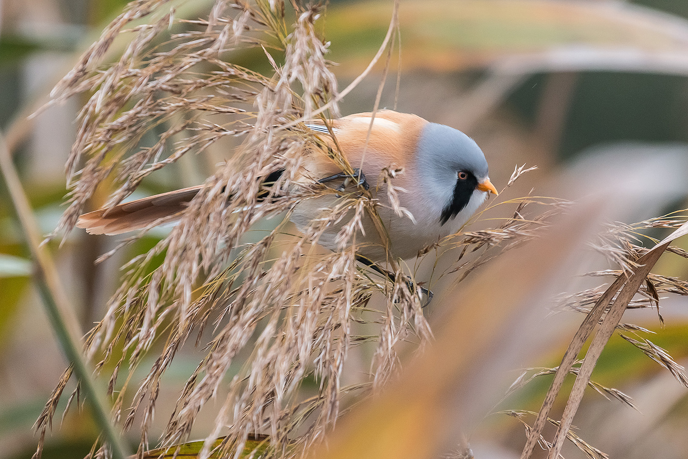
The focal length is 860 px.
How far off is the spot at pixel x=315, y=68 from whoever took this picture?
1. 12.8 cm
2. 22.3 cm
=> 2.
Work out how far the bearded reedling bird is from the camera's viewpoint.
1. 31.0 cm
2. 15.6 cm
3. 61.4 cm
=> 1.
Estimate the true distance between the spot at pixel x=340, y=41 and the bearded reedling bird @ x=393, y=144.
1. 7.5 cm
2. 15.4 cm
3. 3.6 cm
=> 1.
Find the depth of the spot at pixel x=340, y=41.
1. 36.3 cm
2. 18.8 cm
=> 1.
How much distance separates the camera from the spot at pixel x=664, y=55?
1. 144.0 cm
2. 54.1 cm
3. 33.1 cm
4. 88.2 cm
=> 3.
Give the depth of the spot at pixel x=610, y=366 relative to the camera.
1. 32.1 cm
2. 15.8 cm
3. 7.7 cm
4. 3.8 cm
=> 1.
